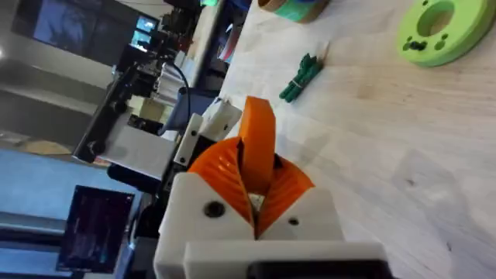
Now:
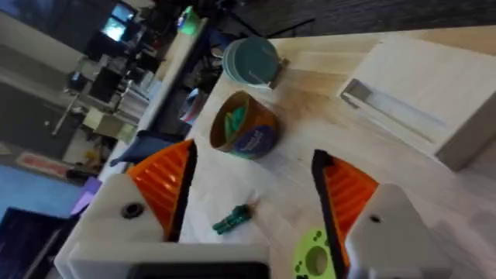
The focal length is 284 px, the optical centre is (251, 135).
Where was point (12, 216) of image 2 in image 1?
[82, 194]
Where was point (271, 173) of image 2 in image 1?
[338, 12]
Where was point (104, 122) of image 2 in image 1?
[146, 107]
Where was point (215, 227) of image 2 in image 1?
[282, 95]
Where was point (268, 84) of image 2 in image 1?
out of view
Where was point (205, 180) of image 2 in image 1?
[258, 79]
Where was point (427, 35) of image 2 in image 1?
out of view
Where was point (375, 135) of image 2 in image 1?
out of view
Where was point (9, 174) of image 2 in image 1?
[72, 171]
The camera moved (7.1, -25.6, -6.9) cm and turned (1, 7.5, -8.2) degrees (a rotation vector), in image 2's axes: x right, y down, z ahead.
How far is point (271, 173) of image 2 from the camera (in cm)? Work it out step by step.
In image 1: (338, 12)
Lens distortion: small
Corrected for the turn = (338, 12) rotated by (-1, -7.5, 8.2) degrees = (314, 32)
Parallax in y = 32 - 173 = -141 px
Pixels from centre = 32 - 135 = -103 px
Depth = (focal length * move down - pixels from centre * move ahead) / parallax = (284 * (-25.6) - (-103) * (-6.9)) / (-141) = (-7270.4 - 710.7) / (-141) = -7981.1 / (-141) = 56.6 cm
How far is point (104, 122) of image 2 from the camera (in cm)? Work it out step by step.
In image 1: (146, 107)
Lens distortion: small
Corrected for the turn = (146, 107) rotated by (-1, -7.5, 8.2) degrees = (107, 92)
Parallax in y = 92 - 122 = -30 px
Pixels from centre = 92 - 135 = -43 px
Depth = (focal length * move down - pixels from centre * move ahead) / parallax = (284 * (-25.6) - (-43) * (-6.9)) / (-30) = (-7270.4 - 296.7) / (-30) = -7567.1 / (-30) = 252.2 cm
